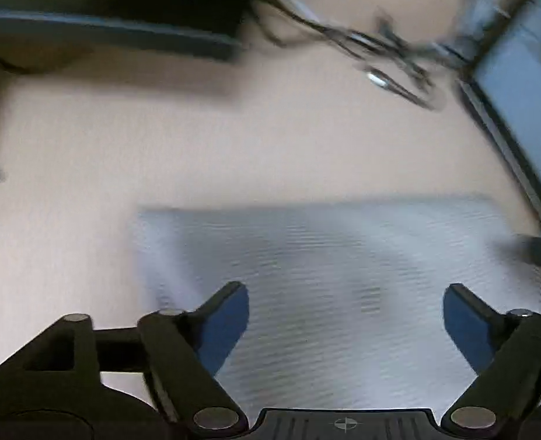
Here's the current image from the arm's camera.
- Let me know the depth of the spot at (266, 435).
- Approx. 5.9 centimetres
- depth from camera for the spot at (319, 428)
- Approx. 5.9 centimetres
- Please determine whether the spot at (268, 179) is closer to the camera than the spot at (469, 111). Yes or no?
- Yes
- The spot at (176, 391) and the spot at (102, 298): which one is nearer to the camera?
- The spot at (176, 391)
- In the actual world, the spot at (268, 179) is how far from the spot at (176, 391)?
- Approx. 18.0 centimetres
